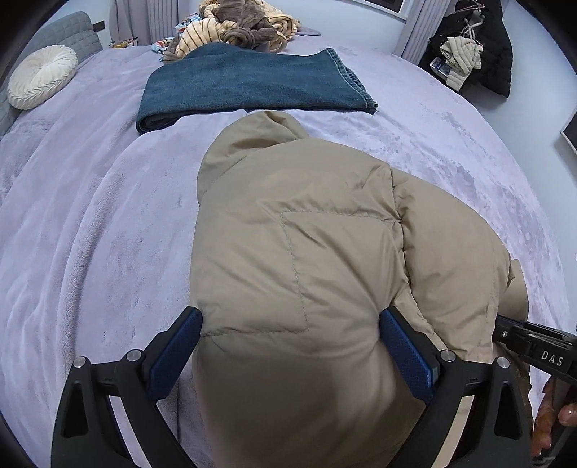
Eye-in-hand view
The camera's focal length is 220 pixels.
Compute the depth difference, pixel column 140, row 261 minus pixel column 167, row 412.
0.06 metres
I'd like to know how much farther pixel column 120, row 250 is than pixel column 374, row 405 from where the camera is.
0.08 metres
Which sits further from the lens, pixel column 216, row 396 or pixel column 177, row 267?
pixel column 177, row 267
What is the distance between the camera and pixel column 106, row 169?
0.20 metres
